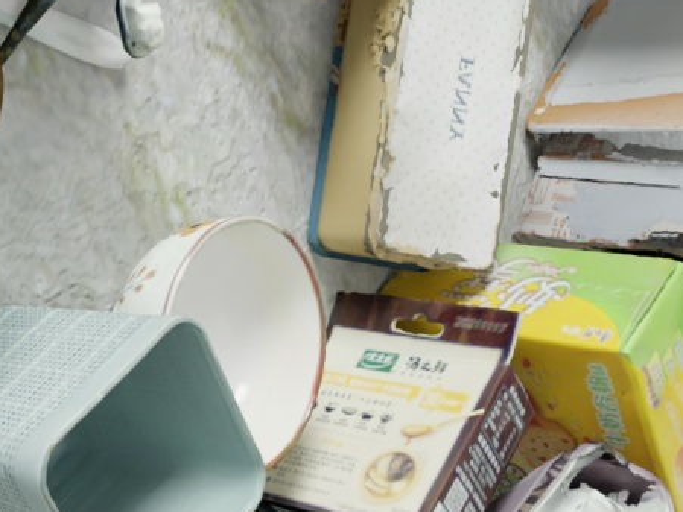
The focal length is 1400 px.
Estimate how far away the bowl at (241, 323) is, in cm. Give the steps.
Edge pixels: (154, 244), (312, 409)
True span ≈ 10.0 cm
Span in the image = sqrt((312 - 154)^2 + (409 - 244)^2) = 228 px
Depth = focal length * true span / span in the image = 1400 * 10.0 / 228 = 61.4 cm
